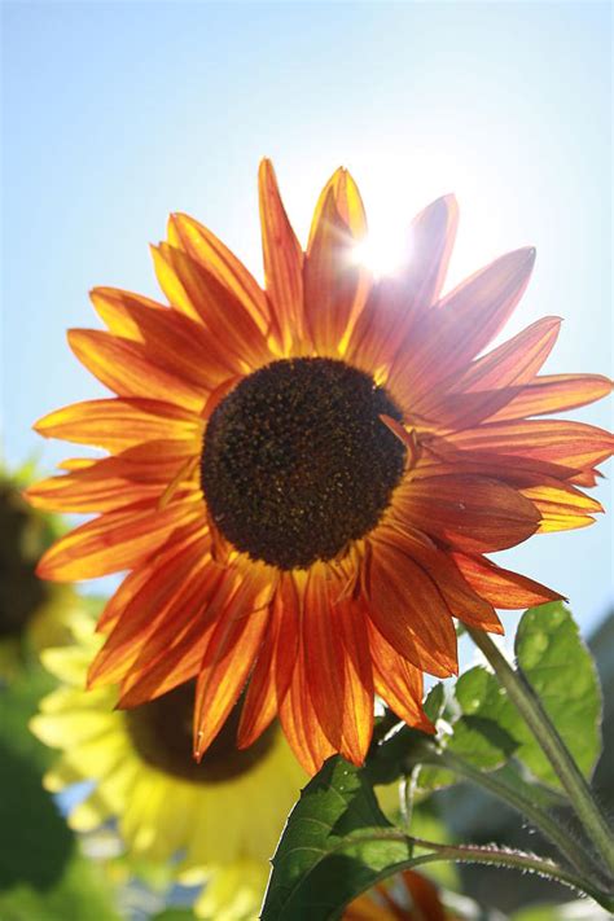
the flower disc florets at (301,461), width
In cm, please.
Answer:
6.4 cm
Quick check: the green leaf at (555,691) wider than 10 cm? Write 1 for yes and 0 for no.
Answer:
0
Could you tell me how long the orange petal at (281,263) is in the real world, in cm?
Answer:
5.8 cm
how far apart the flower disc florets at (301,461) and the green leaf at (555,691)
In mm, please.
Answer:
113 mm
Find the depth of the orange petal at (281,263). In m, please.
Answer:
0.509 m
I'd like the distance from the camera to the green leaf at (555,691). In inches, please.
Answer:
21.4 in
